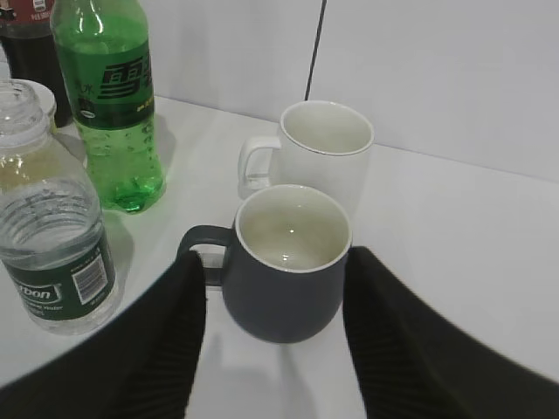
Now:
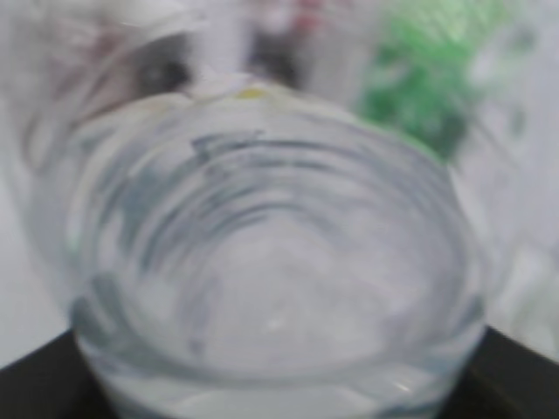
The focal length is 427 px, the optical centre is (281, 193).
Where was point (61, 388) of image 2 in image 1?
on the gripper
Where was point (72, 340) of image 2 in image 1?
on the gripper
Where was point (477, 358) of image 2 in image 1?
on the gripper
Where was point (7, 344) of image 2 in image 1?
out of view
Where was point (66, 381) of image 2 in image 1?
on the gripper
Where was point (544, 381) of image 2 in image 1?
on the gripper
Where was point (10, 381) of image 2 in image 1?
on the gripper
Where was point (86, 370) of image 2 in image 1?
on the gripper
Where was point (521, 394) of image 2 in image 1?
on the gripper
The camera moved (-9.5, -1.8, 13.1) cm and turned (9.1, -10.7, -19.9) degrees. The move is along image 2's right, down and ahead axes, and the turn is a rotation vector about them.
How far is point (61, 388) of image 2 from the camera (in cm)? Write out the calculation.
Match in image 1: it moves with the camera, so can't triangulate
Depth by eye ≈ 6.2 cm
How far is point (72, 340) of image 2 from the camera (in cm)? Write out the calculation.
Match in image 1: it moves with the camera, so can't triangulate
Depth by eye ≈ 7.8 cm
